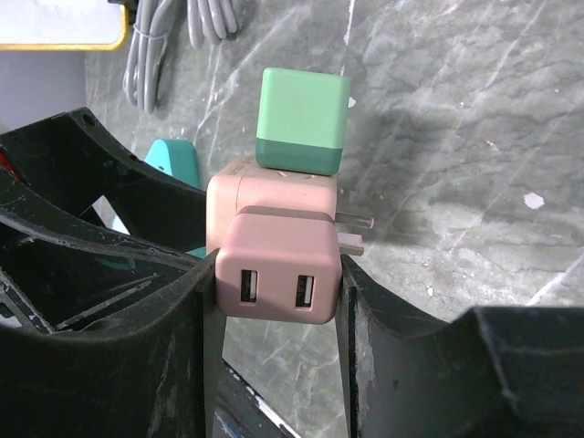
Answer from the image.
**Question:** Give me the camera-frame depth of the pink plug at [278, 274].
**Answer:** Along the camera's viewing axis, the pink plug at [278, 274] is 11.5 cm out.

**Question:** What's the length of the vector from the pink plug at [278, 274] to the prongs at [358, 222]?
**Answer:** Straight-line distance, the pink plug at [278, 274] to the prongs at [358, 222]: 9.1 cm.

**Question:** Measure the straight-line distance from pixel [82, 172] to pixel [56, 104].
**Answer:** Measured point to point, pixel [82, 172] and pixel [56, 104] are 45.1 cm apart.

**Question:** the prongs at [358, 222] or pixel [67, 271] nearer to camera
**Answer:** Between the prongs at [358, 222] and pixel [67, 271], the one closer to the camera is pixel [67, 271].

